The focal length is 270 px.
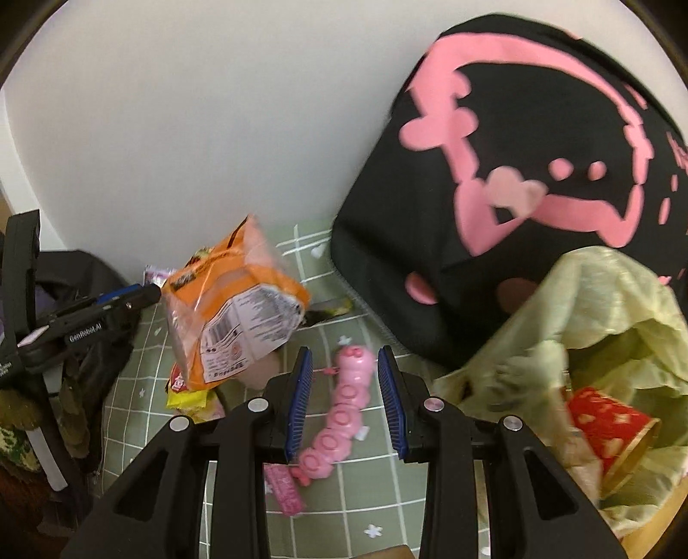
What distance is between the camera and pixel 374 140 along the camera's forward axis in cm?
25.5

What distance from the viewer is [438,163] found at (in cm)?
17.0

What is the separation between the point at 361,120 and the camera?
23.7 centimetres

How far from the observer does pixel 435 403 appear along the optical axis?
76mm

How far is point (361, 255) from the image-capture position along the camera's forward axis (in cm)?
21.5

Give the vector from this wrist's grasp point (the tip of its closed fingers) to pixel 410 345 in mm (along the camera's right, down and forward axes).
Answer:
(57, 13, 95)

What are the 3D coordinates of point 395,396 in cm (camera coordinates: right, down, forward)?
(1.8, 3.7, 8.6)

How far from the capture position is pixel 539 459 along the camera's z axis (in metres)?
0.047

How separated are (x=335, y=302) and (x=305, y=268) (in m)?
0.049

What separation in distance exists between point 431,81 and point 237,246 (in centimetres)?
22.4

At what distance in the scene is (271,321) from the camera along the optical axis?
0.216 meters

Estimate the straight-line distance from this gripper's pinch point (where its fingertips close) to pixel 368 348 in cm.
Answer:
13.2

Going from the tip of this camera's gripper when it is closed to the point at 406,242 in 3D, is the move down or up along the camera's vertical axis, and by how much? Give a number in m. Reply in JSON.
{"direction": "up", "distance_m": 0.070}

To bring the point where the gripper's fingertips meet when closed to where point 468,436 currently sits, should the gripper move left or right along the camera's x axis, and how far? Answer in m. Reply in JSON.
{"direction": "right", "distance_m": 0.034}

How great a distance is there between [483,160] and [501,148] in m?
0.020

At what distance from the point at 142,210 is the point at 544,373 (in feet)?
1.440

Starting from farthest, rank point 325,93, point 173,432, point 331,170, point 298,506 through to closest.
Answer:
point 331,170
point 325,93
point 298,506
point 173,432

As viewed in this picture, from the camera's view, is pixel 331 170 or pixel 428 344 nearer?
pixel 428 344

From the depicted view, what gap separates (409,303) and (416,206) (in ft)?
0.272

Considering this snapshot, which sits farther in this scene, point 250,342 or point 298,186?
point 298,186

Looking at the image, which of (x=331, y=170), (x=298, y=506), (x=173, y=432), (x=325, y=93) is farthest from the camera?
(x=331, y=170)

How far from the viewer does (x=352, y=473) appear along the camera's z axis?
7.85 inches

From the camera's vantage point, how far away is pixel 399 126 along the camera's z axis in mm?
166

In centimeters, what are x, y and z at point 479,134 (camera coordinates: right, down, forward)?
(11.0, -12.5, 16.9)

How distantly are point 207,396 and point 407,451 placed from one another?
0.794 ft

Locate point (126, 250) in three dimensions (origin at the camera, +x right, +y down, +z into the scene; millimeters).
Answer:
(-346, -61, 315)

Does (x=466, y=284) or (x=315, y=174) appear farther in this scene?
(x=315, y=174)
